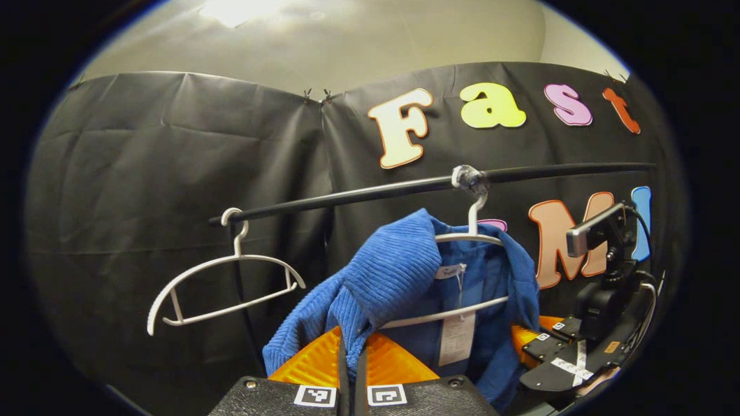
point (444, 122) distance from viewpoint (cm): 70
viewer distance to point (421, 107) (cm): 74
point (470, 179) vs point (263, 196) nearer: point (470, 179)
point (535, 253) or point (169, 225) in front: point (169, 225)
